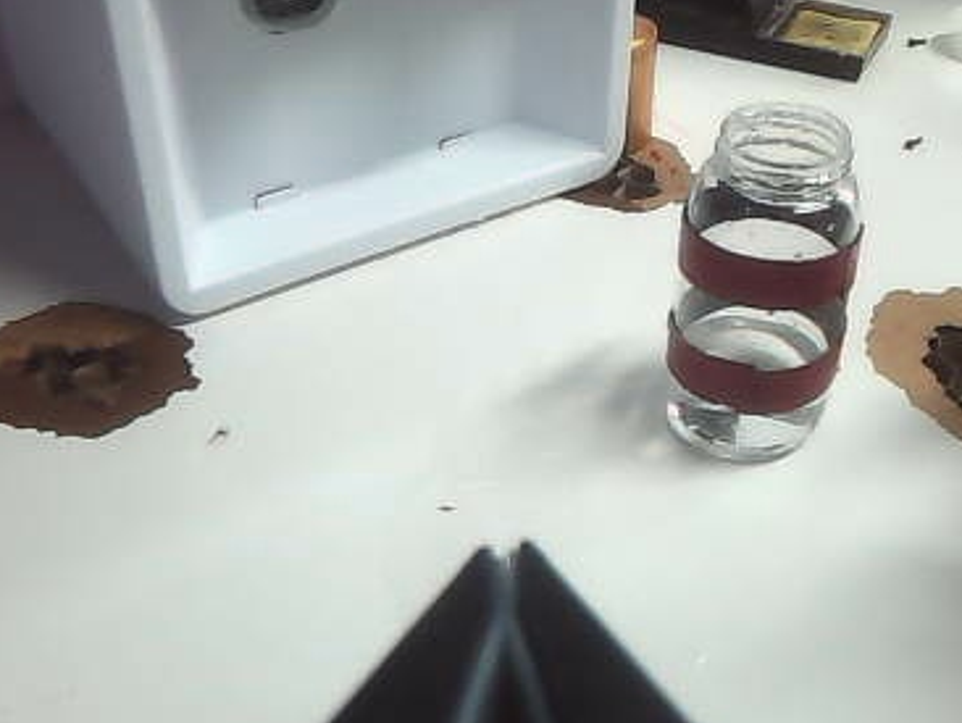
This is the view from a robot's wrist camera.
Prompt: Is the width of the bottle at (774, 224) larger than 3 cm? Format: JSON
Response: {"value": true}

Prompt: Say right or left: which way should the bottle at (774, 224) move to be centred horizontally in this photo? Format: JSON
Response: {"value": "left"}

